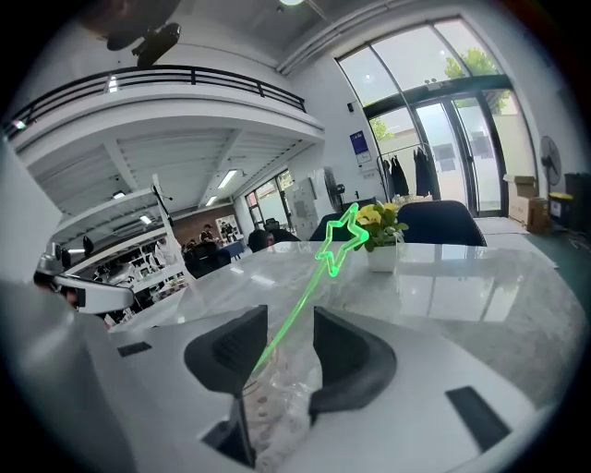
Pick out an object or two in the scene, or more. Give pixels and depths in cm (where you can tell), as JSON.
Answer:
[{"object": "cup", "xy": [278, 396]}, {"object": "star", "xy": [339, 241]}, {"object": "stick", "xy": [296, 311], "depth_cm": 25.9}]

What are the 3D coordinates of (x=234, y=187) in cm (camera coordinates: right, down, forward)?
(-221.0, -198.0, 484.1)

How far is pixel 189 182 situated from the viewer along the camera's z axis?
3161 mm

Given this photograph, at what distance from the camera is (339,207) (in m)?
2.382

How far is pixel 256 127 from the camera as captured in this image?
1.789 meters

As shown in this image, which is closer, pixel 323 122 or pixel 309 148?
pixel 323 122

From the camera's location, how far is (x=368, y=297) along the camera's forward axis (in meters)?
0.233

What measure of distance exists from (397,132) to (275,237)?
3206mm

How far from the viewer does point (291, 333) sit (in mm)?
208

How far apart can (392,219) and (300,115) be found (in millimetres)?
3032

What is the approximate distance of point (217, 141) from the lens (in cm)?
209.3

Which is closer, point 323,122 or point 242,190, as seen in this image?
point 323,122

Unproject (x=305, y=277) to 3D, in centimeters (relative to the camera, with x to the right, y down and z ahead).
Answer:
(3.5, 10.8, 38.6)

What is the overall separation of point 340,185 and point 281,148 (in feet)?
7.143

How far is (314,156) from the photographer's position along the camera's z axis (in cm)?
318.4

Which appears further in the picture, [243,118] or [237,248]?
[237,248]

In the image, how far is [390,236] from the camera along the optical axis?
246mm

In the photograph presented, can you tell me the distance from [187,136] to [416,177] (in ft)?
12.713
